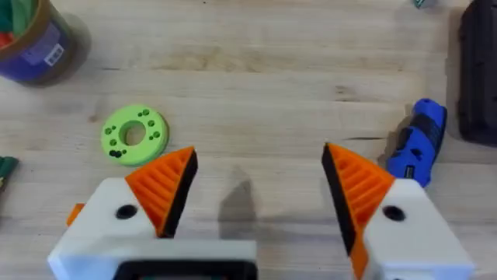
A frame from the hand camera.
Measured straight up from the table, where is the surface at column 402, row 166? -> ~3.9 cm
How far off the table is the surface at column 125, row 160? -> ~2.0 cm
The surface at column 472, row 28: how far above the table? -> ~3.7 cm
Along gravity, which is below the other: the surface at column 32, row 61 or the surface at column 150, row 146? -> the surface at column 150, row 146
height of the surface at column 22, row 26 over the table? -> ~8.6 cm
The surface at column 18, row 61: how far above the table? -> ~7.3 cm
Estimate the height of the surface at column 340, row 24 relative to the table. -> ~0.0 cm
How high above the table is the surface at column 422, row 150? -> ~4.0 cm
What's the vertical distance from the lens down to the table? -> ~40.1 cm
